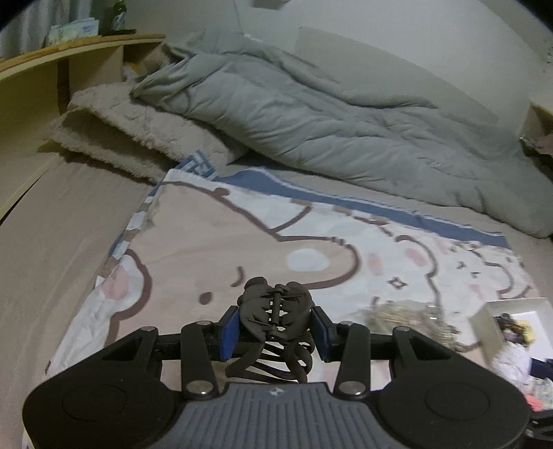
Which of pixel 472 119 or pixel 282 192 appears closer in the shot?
pixel 282 192

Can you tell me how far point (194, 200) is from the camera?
1.313 ft

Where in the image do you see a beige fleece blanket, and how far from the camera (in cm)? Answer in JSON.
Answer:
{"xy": [138, 138], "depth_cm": 42.6}

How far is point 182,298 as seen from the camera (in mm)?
307

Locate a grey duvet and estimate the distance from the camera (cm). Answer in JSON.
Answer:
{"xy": [328, 114], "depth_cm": 63.1}

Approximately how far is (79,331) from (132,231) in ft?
0.569

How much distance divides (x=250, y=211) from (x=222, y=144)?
0.229 meters

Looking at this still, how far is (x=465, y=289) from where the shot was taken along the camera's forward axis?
0.408m

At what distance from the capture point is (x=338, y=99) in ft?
2.445

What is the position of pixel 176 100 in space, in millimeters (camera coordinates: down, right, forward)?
(-311, -203, 433)

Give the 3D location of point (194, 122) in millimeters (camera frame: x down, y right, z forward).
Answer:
(-282, -177, 486)

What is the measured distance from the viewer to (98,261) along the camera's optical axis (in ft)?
1.046

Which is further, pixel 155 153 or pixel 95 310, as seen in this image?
pixel 155 153

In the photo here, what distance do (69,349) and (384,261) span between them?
47.2 centimetres

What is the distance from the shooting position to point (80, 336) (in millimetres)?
214

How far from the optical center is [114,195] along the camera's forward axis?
1.386 feet

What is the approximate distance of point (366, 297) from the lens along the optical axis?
1.179 feet

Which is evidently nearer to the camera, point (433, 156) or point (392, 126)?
point (433, 156)

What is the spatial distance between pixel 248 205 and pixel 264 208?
28 millimetres
